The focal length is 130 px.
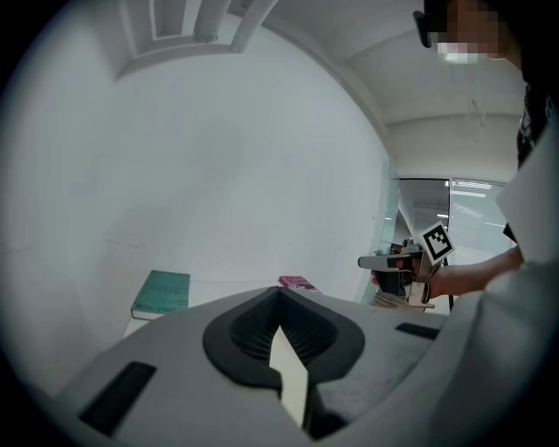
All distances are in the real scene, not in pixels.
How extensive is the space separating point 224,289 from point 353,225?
3.804 ft

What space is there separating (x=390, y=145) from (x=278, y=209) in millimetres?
2694

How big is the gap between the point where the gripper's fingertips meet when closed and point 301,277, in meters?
0.788

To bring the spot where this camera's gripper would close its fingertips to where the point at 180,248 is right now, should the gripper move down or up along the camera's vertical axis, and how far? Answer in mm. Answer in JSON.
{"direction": "down", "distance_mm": 54}

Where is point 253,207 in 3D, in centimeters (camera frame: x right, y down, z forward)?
(-12.6, -7.6, 62.6)

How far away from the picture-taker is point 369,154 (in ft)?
3.915

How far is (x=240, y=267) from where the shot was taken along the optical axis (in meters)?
0.634

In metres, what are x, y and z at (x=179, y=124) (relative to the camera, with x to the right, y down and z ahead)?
(-0.413, -0.408, 0.387)

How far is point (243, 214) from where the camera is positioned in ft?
1.983

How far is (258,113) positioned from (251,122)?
0.070 meters

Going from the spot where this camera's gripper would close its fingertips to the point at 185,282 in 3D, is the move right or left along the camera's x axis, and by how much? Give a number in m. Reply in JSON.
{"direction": "left", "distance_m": 0.386}

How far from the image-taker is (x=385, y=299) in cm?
231.9

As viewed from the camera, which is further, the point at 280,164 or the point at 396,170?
the point at 396,170

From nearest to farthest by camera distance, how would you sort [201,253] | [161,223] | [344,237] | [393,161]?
[161,223]
[201,253]
[344,237]
[393,161]

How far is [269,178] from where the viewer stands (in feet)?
2.112

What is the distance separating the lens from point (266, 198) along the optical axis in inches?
25.78

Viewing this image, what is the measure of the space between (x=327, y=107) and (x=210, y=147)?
92.0cm

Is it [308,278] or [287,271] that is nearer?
[287,271]

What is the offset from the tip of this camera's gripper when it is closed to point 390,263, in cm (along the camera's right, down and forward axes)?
(20.6, 2.4, 9.4)

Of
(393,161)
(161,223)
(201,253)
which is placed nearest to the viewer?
(161,223)

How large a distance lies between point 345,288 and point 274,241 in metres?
1.132

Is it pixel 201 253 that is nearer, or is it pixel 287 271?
pixel 201 253

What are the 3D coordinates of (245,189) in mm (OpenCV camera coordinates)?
(-158, -155, 592)

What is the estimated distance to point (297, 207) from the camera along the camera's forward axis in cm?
76.4

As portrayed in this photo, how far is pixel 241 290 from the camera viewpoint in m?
0.649

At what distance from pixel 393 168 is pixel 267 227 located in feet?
7.583

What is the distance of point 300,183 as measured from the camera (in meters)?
0.752
